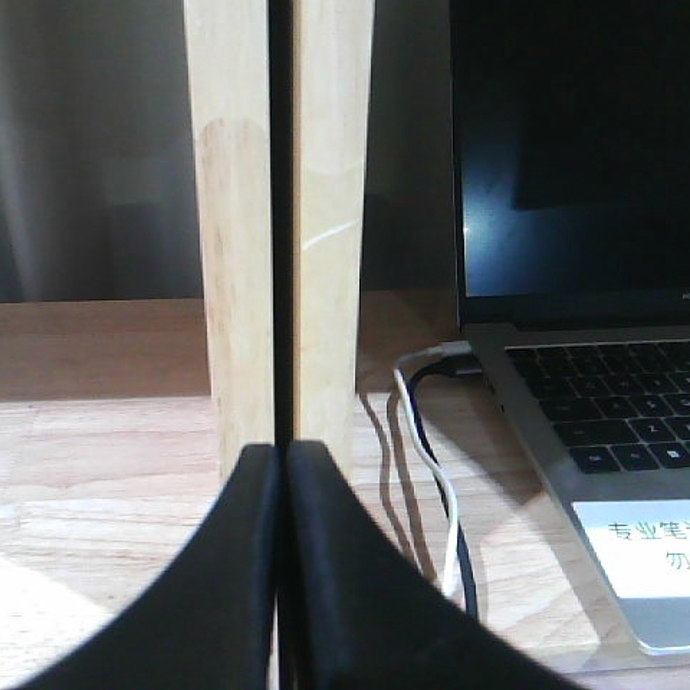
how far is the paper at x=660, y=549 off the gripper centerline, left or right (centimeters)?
Roughly 15.4 cm to the right for the paper at x=660, y=549.
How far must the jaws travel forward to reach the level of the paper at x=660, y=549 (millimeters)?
128 mm along the approach axis.
